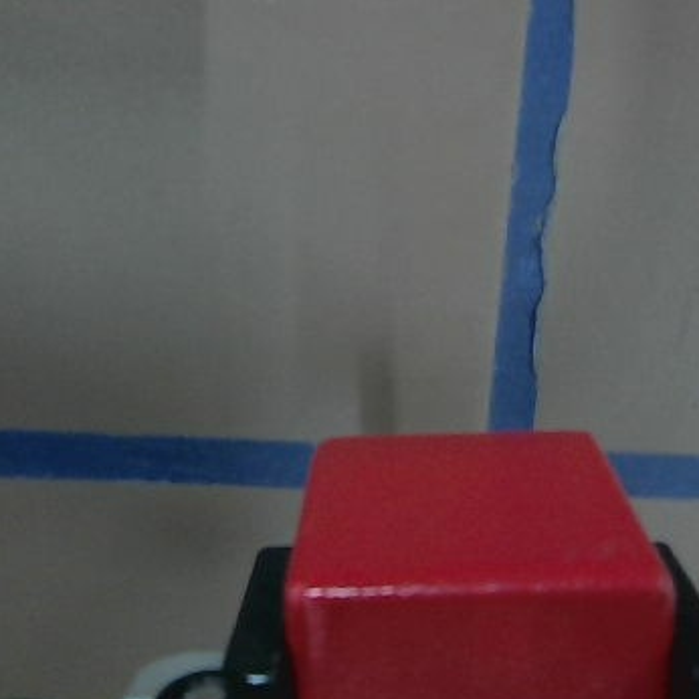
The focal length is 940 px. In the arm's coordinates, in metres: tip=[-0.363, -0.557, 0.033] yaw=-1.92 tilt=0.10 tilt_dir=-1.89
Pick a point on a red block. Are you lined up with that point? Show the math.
Red block: pixel (483, 588)
Going straight down, the gripper lands at: (459, 596)
Gap right in the image ~ -0.004 m
Gap up in the image ~ 0.020 m
Image right, in the arm's axes = (cos(yaw), sin(yaw)) = (cos(-1.92), sin(-1.92)) = (-0.342, -0.940)
Image up, in the arm's axes = (-sin(yaw), cos(yaw)) = (0.940, -0.342)
Move = gap right * image right + gap up * image up = -0.004 * (-0.342, -0.940) + 0.020 * (0.940, -0.342) = (0.020, -0.003) m
Goal = tip + move = (-0.363, -0.557) + (0.020, -0.003) = (-0.343, -0.560) m
Length of the move = sqrt(0.020**2 + (-0.003)**2) = 0.02022 m
Lined up (within 0.02 m)? 0.02022 >= 0.02, so no
